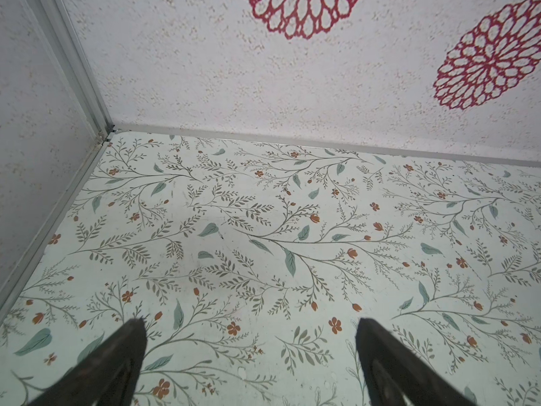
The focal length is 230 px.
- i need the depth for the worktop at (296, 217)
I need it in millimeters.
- 382 mm
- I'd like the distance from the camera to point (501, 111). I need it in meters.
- 0.517 m
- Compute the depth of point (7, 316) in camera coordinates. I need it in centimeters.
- 23.7 cm
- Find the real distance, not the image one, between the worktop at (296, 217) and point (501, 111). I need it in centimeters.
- 50.0 cm
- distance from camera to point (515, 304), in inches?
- 13.9 in
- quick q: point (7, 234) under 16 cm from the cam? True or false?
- false
